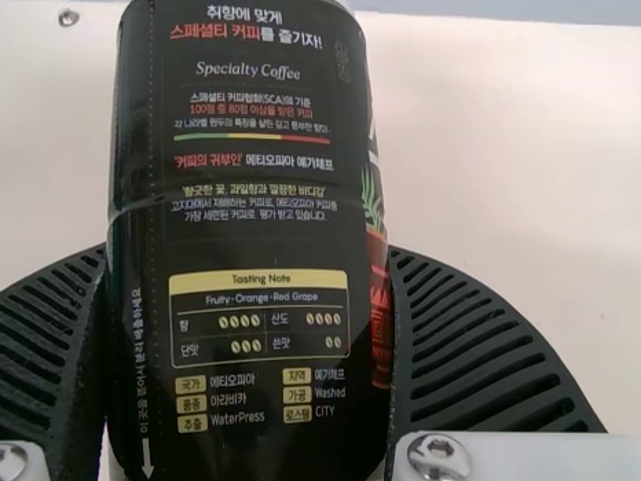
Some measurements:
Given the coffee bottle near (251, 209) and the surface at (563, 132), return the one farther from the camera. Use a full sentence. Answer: Comparing how far the coffee bottle near (251, 209) and the surface at (563, 132) are from the camera, the farther is the surface at (563, 132).
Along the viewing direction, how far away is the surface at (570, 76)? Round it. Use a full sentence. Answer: From the viewpoint of this photo, the surface at (570, 76) is 29 cm away.
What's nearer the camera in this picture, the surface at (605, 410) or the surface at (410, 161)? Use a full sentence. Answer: Of the surface at (605, 410) and the surface at (410, 161), the shallower in depth is the surface at (605, 410).
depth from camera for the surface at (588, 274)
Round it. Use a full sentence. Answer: From the look of it, the surface at (588, 274) is 23 cm from the camera.
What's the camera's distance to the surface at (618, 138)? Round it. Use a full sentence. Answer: The surface at (618, 138) sits 26 cm from the camera.
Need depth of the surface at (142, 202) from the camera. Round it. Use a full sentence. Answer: The surface at (142, 202) has a depth from the camera of 9 cm.
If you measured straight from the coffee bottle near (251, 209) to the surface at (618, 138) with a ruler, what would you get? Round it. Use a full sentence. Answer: A string stretched from the coffee bottle near (251, 209) to the surface at (618, 138) would measure 23 cm.
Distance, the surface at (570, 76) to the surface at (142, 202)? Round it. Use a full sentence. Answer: The 3D distance between the surface at (570, 76) and the surface at (142, 202) comes to 26 cm.
